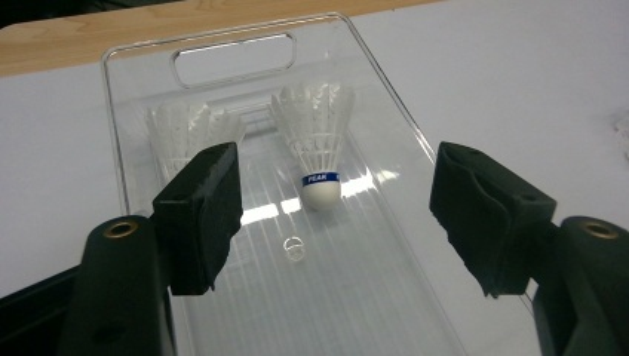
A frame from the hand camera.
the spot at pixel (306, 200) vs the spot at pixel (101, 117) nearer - The spot at pixel (306, 200)
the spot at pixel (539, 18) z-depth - 38.5 cm
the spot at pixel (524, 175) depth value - 26.8 cm
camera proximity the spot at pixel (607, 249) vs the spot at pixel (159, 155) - The spot at pixel (607, 249)
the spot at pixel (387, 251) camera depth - 22.3 cm
